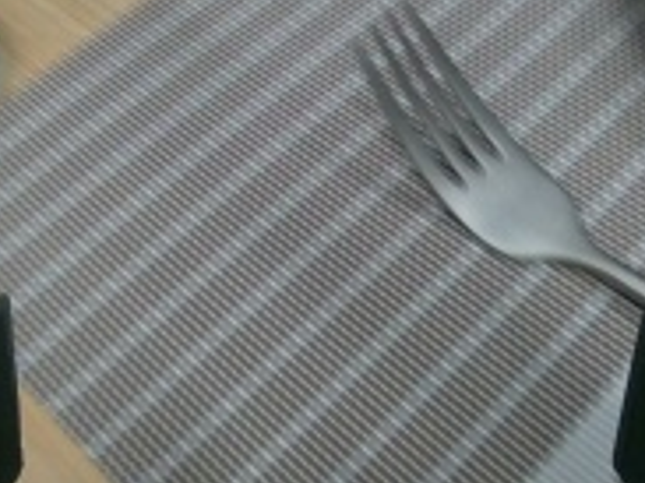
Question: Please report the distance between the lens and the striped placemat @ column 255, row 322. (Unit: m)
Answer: around 0.159 metres

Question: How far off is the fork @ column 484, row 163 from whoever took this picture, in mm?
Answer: around 177 millimetres

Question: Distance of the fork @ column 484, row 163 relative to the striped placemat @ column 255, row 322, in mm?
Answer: around 63 millimetres

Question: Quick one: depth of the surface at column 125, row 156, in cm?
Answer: around 18.2 centimetres

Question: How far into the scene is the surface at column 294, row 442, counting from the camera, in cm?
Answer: around 14.5 centimetres

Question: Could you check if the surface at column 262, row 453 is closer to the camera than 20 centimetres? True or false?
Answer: true

